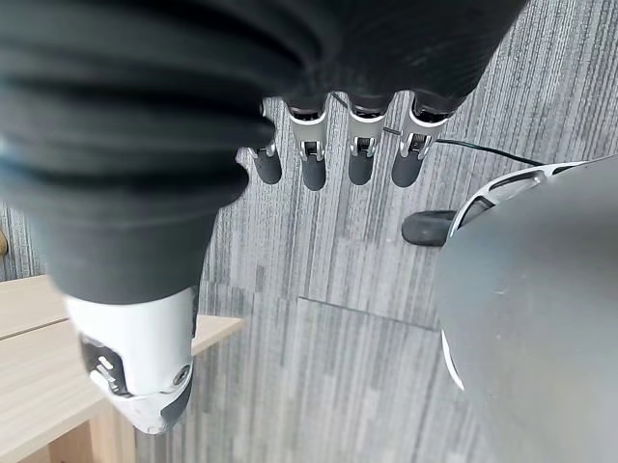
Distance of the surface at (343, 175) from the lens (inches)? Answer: 24.4 inches.
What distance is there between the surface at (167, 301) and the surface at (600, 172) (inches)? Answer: 8.4 inches.
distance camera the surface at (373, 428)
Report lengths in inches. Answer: 27.4 inches.
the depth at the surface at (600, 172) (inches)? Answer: 6.2 inches.
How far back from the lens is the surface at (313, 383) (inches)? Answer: 28.5 inches.
